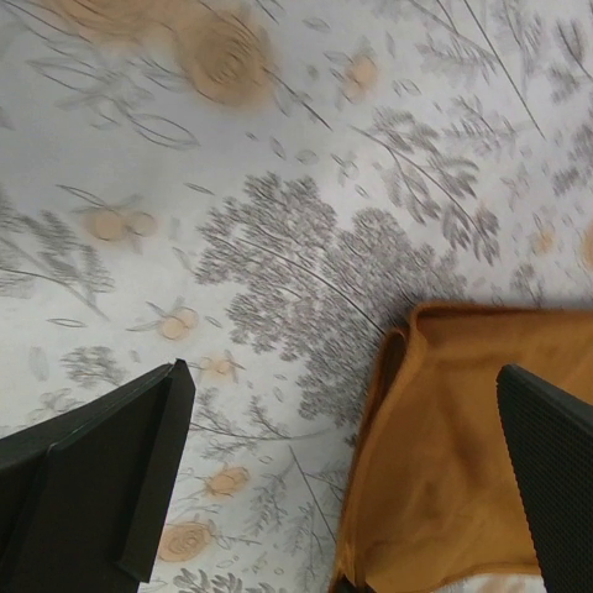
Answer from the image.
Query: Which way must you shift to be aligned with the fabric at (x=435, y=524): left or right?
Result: right
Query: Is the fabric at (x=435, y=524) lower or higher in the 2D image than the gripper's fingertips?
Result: lower
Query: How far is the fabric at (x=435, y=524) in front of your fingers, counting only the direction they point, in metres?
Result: 0.032 metres
